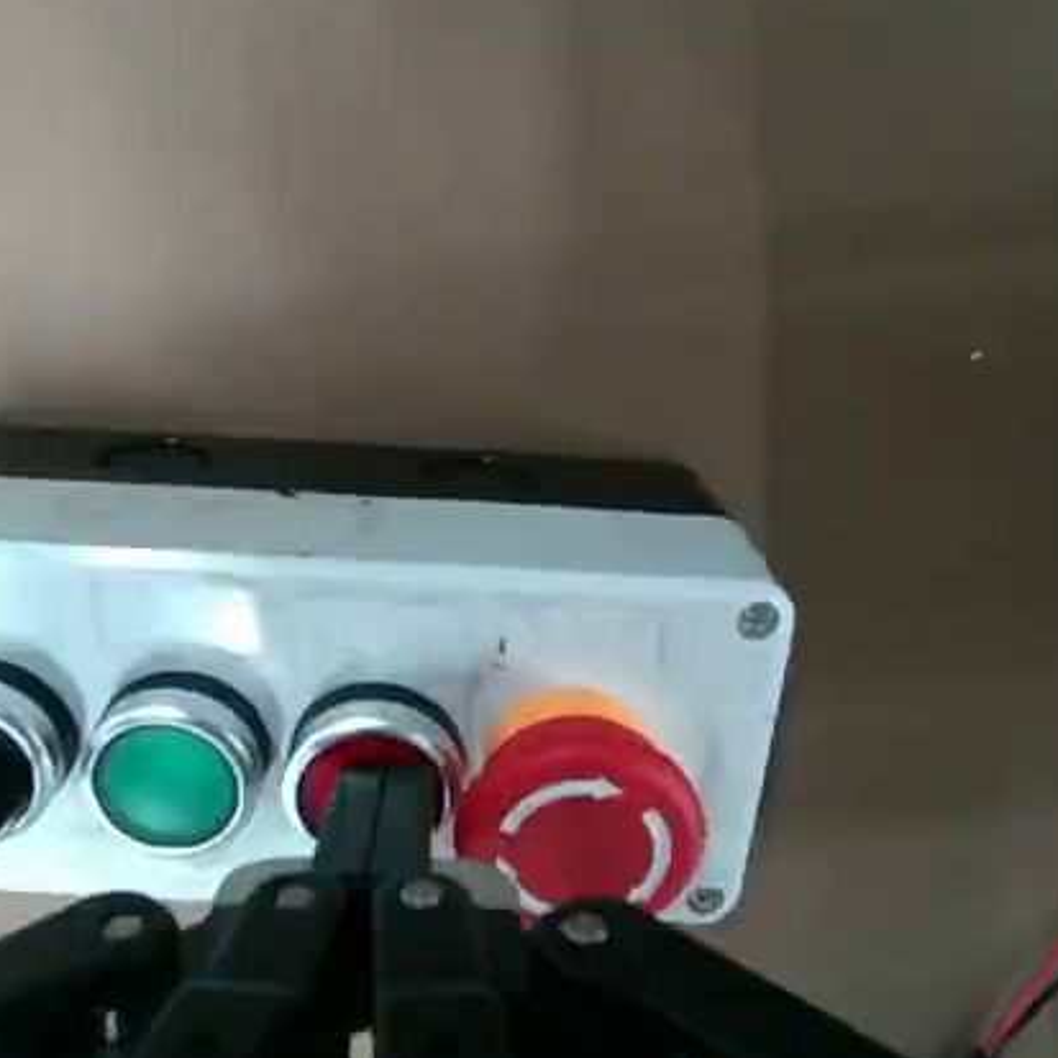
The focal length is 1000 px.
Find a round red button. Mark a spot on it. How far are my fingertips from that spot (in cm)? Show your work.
Where the fingertips would meet: at (389, 815), depth ≈ 15.6 cm
Round red button: at (577, 805), depth ≈ 14.9 cm
Forward = object depth - fingertip depth = 14.9 - 15.6 = -0.7 cm
Right of the fingertips ≈ 2.9 cm
Down from the fingertips ≈ -0.4 cm
Distance = sqrt(forward^2 + right^2 + down^2) = sqrt((-0.7)^2 + 2.9^2 + (-0.4)^2) = 3.0 cm
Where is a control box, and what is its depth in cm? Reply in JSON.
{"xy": [93, 659], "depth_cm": 16.5}
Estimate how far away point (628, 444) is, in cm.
22.3
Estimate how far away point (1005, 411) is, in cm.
22.0
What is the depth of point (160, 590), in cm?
16.2
